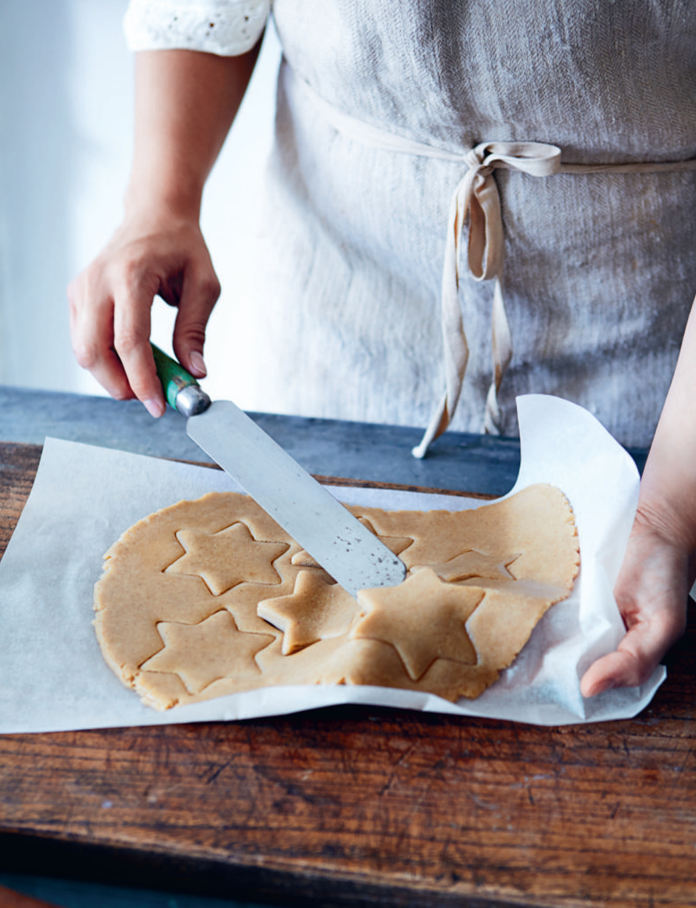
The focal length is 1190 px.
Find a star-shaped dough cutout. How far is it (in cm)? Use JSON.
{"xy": [206, 651], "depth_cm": 79.2}
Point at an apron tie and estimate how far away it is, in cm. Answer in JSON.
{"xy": [480, 267], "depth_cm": 100.4}
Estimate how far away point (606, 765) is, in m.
0.739
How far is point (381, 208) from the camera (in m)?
1.031
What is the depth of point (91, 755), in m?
0.734
